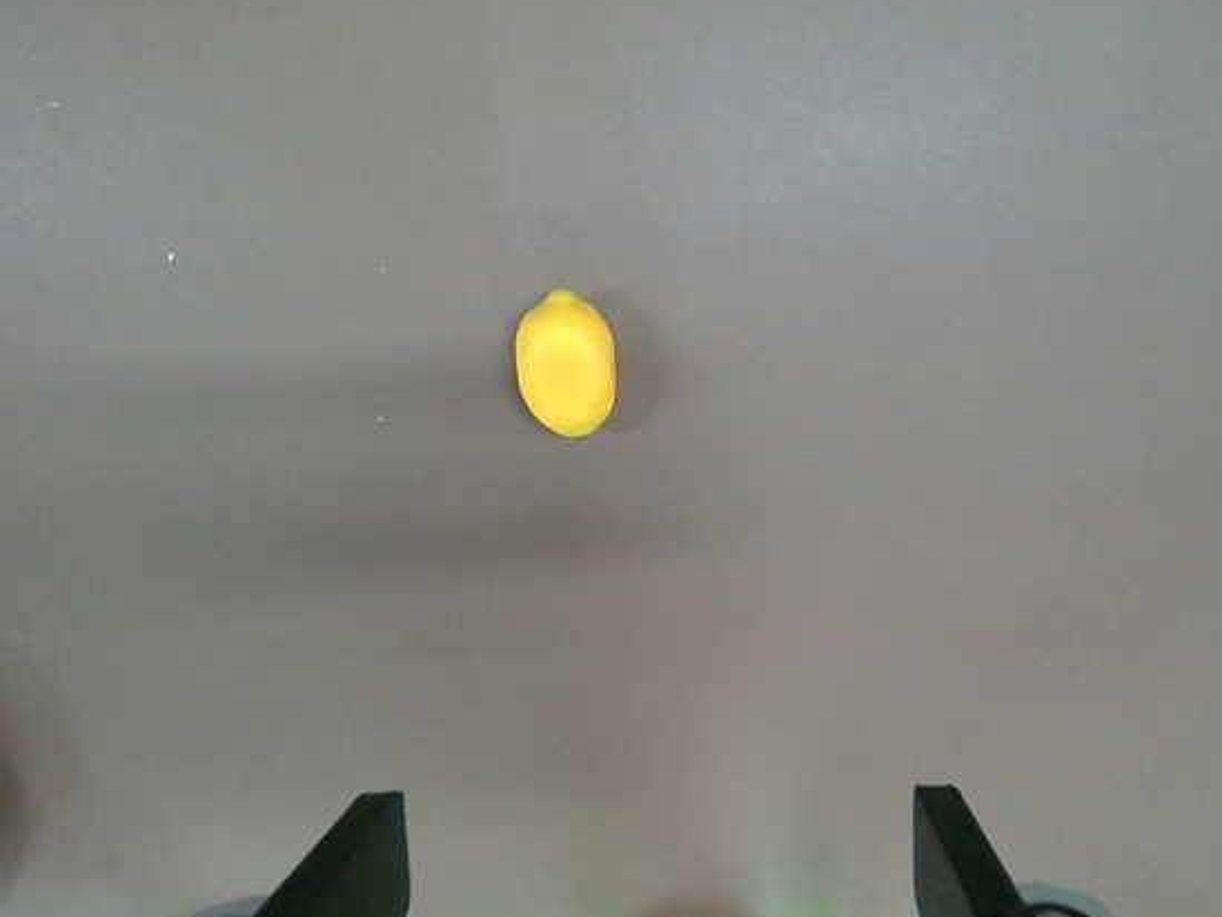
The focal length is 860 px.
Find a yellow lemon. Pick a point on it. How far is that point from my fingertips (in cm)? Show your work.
Where the fingertips would meet: pixel (661, 804), depth ≈ 16.4 cm
Yellow lemon: pixel (566, 370), depth ≈ 51.2 cm
Forward = object depth - fingertip depth = 51.2 - 16.4 = 34.8 cm
Right of the fingertips ≈ -7.9 cm
Down from the fingertips ≈ -13.1 cm
Straight-line distance = √(forward² + right² + down²) = √(34.8² + (-7.9)² + (-13.1)²) = 38.0 cm
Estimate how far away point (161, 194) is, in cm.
52.2
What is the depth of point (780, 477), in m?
0.59
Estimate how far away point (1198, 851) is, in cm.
69.0
